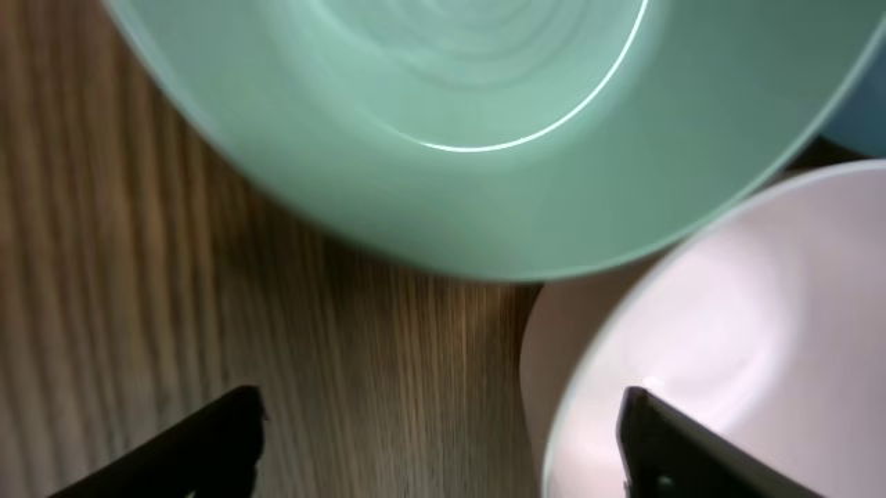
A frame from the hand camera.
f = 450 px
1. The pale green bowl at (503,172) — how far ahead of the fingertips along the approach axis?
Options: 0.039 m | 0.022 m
0.039 m
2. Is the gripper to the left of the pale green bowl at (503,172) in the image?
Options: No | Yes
Yes
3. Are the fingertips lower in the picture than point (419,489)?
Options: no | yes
no
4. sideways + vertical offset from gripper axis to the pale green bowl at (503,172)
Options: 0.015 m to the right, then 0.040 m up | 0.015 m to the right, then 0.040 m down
0.015 m to the right, then 0.040 m up
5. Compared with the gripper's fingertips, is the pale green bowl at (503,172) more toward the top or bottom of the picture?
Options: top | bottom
top
